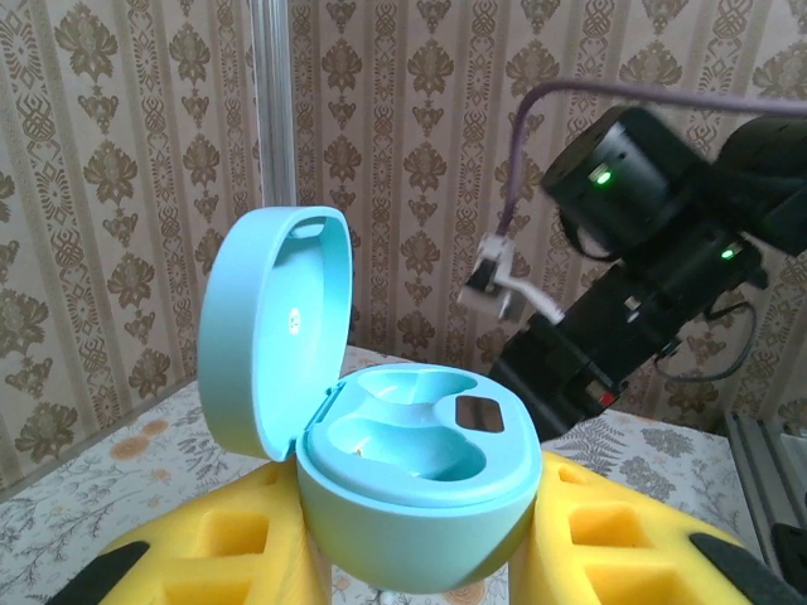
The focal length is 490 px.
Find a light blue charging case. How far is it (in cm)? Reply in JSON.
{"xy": [419, 498], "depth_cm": 6.8}
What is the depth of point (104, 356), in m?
0.607
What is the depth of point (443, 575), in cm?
7.3
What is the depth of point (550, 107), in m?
0.640
